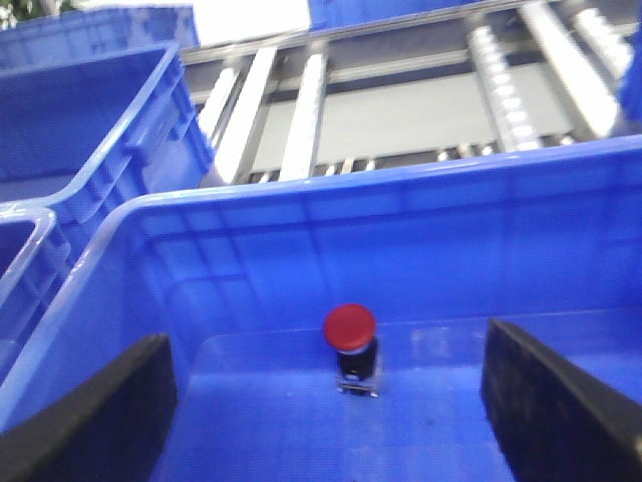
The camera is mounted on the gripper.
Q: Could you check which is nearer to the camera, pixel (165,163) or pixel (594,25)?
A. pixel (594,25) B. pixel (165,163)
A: B. pixel (165,163)
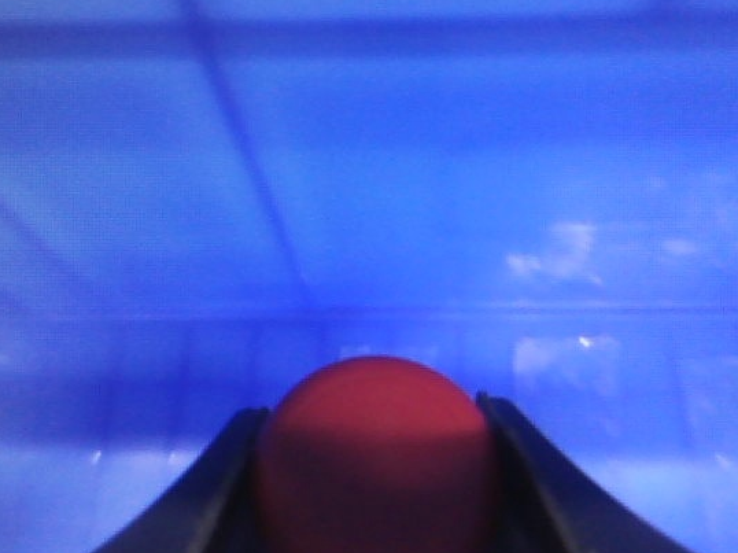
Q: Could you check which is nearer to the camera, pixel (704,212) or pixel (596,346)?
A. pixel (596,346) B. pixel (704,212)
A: B. pixel (704,212)
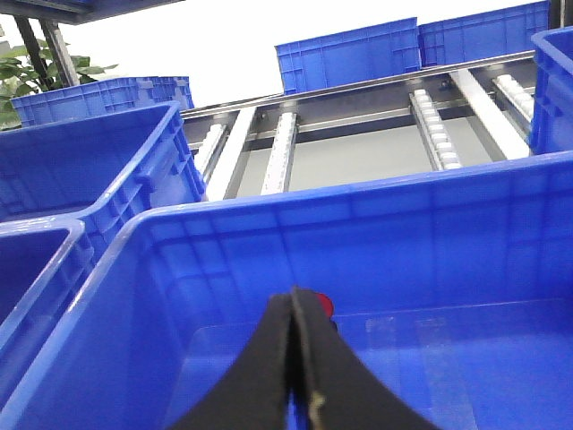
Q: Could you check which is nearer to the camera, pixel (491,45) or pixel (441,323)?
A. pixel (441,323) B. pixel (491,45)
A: A. pixel (441,323)
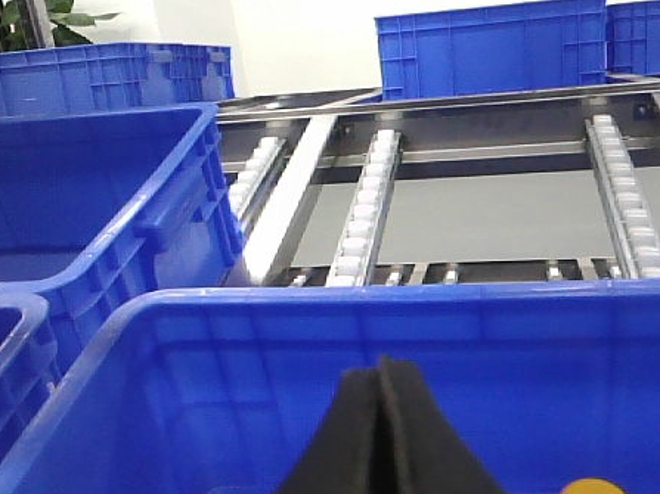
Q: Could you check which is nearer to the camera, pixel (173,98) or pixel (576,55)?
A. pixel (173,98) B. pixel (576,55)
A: B. pixel (576,55)
